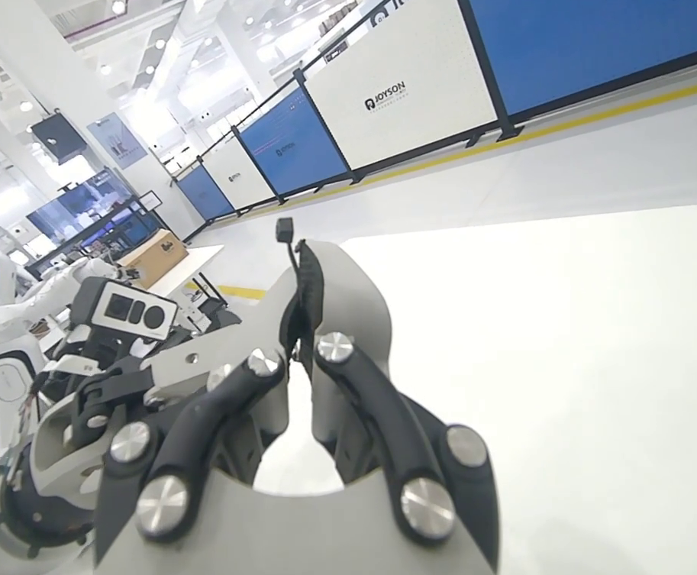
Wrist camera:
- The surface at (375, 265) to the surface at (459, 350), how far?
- Somewhere around 25.5 centimeters.
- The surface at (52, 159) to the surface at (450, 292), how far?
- Somewhere around 608.0 centimeters.
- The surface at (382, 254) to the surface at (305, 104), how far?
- Somewhere around 271.6 centimeters.
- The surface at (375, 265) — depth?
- Depth: 60.0 centimeters.
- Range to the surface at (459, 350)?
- Roughly 37.7 centimeters.
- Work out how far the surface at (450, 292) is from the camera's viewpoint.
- Estimated at 45.2 centimeters.
